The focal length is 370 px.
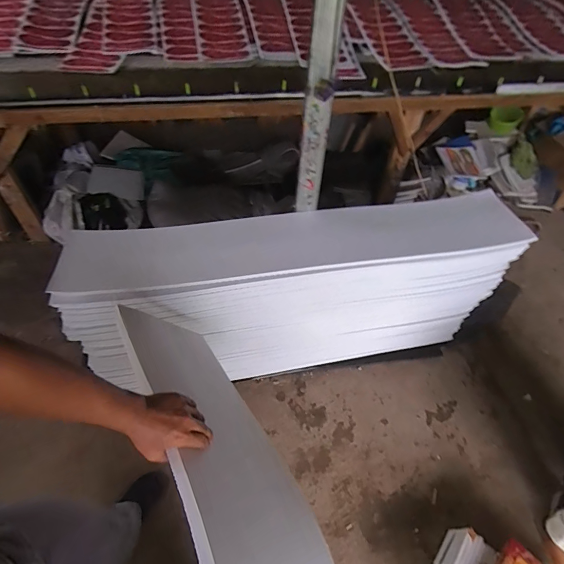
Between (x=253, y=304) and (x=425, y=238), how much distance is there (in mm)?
594

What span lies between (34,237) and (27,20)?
992 millimetres

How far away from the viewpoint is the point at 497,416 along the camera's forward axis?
148.1 cm

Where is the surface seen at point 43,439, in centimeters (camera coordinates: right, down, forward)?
(-89.6, 58.9, 137.0)

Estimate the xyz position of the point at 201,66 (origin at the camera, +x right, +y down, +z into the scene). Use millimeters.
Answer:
(-386, -1031, 1750)

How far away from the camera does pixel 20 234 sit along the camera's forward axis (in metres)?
1.819

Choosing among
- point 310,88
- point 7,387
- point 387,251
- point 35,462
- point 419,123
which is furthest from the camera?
point 419,123

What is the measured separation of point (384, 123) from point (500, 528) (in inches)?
76.93

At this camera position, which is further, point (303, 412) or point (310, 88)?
point (303, 412)

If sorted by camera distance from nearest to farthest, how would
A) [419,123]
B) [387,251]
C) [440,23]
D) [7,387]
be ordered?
[7,387], [387,251], [419,123], [440,23]

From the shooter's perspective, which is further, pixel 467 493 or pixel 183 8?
pixel 183 8

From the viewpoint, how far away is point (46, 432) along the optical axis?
1380 millimetres

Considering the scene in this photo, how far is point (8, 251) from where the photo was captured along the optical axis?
6.010 ft

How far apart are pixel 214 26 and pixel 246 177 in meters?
0.774

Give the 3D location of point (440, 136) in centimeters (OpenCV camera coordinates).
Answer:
(106.4, -97.8, 245.7)

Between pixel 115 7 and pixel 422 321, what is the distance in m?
2.098

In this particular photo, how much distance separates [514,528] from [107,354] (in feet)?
4.837

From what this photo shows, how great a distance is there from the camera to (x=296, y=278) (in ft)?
3.611

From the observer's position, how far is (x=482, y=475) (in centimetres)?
132.3

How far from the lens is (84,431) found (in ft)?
4.574

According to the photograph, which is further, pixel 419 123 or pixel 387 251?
pixel 419 123

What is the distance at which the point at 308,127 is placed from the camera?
102.2 cm

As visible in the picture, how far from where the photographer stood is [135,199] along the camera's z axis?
1.961 m
